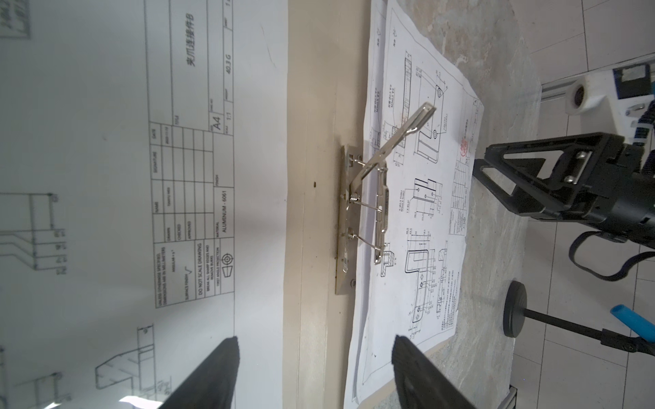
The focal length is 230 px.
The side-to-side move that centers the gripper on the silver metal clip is 26 mm to the right.
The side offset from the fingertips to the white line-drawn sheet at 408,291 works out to 93 mm to the right.
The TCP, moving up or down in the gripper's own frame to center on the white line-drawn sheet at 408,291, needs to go 77 mm down.
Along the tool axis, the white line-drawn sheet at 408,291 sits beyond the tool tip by 110 mm.
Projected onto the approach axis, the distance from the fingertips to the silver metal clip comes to 90 mm.
